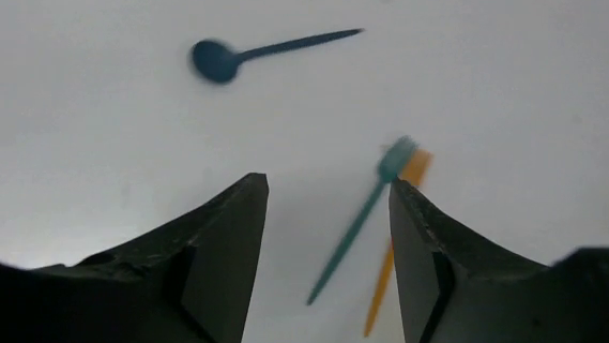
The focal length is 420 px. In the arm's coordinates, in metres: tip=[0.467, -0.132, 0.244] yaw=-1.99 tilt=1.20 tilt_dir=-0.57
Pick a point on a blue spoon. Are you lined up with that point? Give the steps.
Blue spoon: at (217, 61)
Where the gripper would land if lowered vertically: (242, 230)
Gap right in the picture ~ -0.035 m
Gap up in the picture ~ 0.142 m
Picture right, in the arm's axes = (cos(yaw), sin(yaw)) = (cos(-1.99), sin(-1.99)) = (-0.407, -0.913)
Picture up, in the arm's axes = (-sin(yaw), cos(yaw)) = (0.913, -0.407)
Move = gap right * picture right + gap up * picture up = -0.035 * (-0.407, -0.913) + 0.142 * (0.913, -0.407) = (0.144, -0.026) m
Target = tip + move = (0.467, -0.132) + (0.144, -0.026) = (0.611, -0.158) m
Distance to move = sqrt(0.144**2 + (-0.026)**2) = 0.146 m
Lined up (within 0.02 m)? 0.146 >= 0.02, so no
